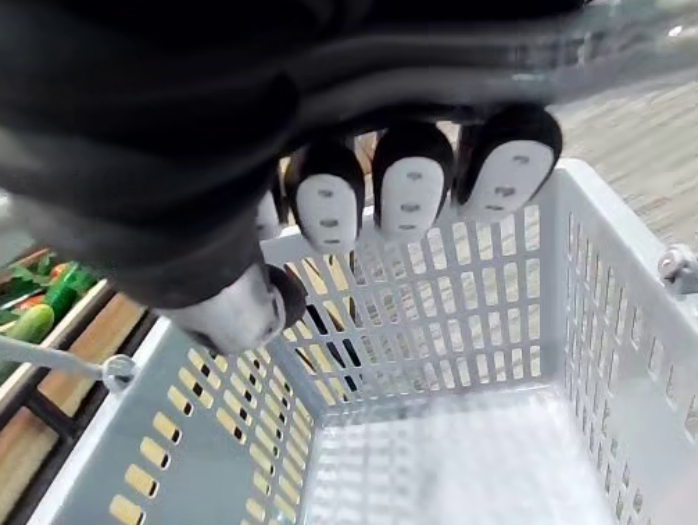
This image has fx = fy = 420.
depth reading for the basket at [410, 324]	31.8cm
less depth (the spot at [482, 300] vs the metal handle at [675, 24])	the metal handle at [675, 24]
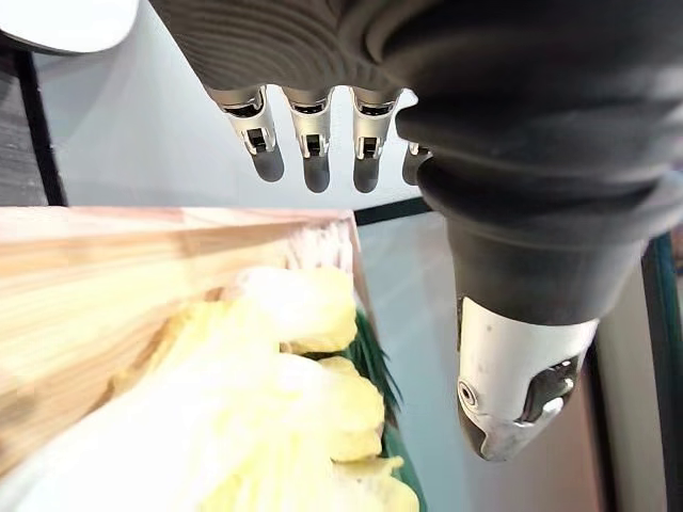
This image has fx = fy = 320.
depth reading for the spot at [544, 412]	9.8cm
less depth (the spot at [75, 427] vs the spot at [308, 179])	the spot at [75, 427]
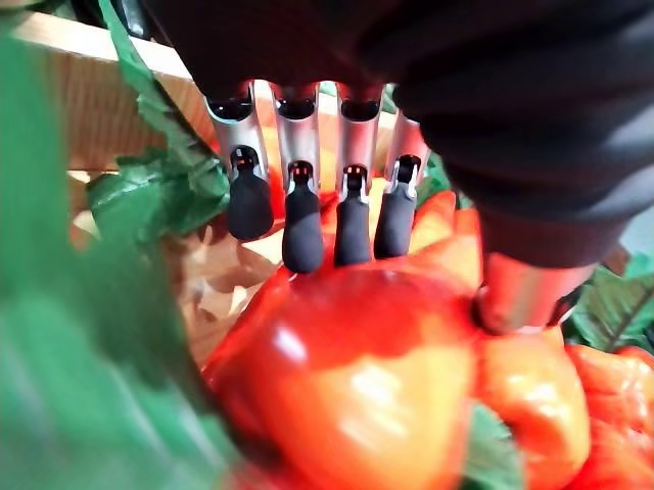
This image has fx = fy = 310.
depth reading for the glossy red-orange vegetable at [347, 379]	7.2cm
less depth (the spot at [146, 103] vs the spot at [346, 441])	the spot at [346, 441]
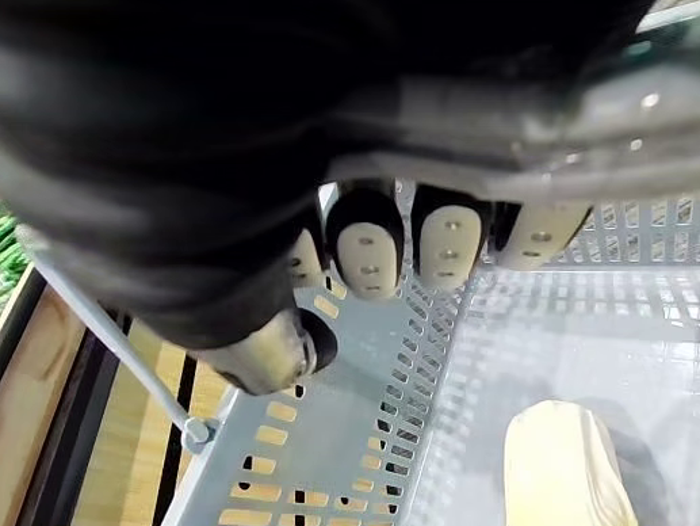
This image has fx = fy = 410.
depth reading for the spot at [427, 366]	29.6cm
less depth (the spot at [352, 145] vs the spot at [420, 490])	the spot at [352, 145]
